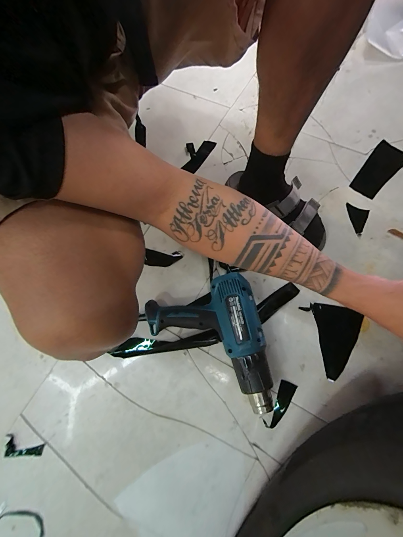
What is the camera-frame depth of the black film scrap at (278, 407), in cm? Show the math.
Edge pixels: (290, 382), (267, 428)
Actual size across the line of sight ≈ 9.0 cm
Size in the image = sqrt((290 - 267)^2 + (428 - 382)^2) = 51 px
Focal length ≈ 240 px
Distance = focal length * actual size / size in the image = 240 * 9.0 / 51 = 42.4 cm
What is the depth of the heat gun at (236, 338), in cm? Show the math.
Edge pixels: (215, 277), (261, 415)
Actual size across the line of sight ≈ 25.5 cm
Size in the image = sqrt((261 - 215)^2 + (415 - 277)^2) = 145 px
Distance = focal length * actual size / size in the image = 240 * 25.5 / 145 = 42.2 cm
